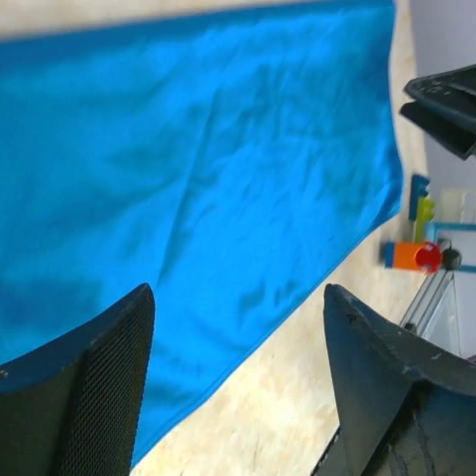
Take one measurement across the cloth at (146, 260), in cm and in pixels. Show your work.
Actual size ≈ 24.6 cm
Edge pixels: (115, 27), (169, 429)
Size in pixels = √((169 − 115)² + (429 − 27)²) = 406 px
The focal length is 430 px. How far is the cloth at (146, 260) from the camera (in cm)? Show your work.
Depth = focal length × actual size ÷ size in pixels = 430 × 24.6 ÷ 406 = 26.1 cm
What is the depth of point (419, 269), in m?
0.495
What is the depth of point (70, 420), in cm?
7.7
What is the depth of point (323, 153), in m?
0.410
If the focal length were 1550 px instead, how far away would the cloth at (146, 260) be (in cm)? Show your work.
Depth = focal length × actual size ÷ size in pixels = 1550 × 24.6 ÷ 406 = 93.9 cm
